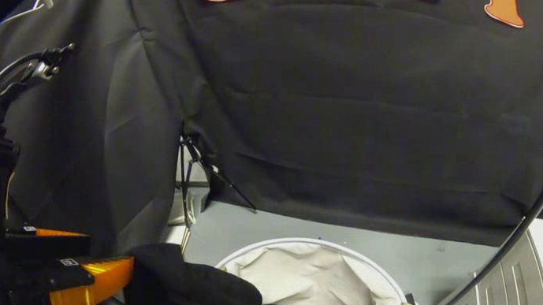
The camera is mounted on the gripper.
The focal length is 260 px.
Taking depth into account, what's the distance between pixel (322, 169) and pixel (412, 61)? 54.3 cm
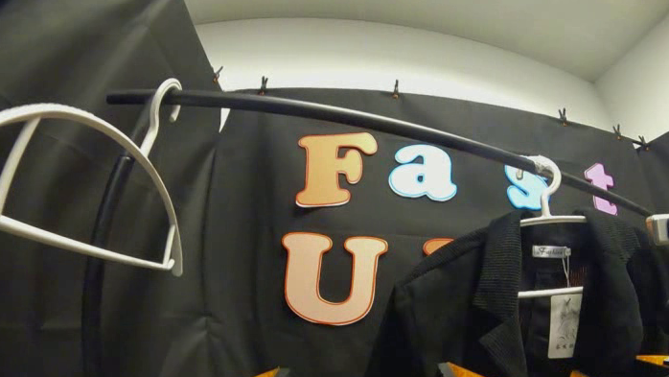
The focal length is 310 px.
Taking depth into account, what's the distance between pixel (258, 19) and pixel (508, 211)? 226.6 cm
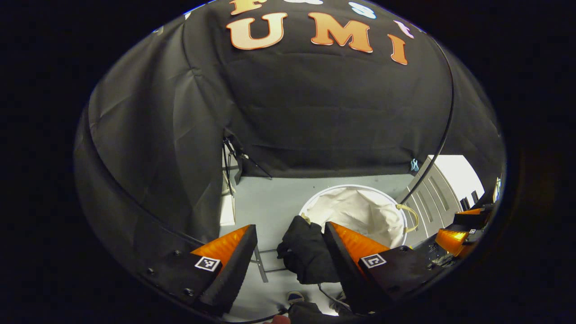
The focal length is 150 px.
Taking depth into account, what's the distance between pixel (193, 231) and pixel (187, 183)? 32.4 cm
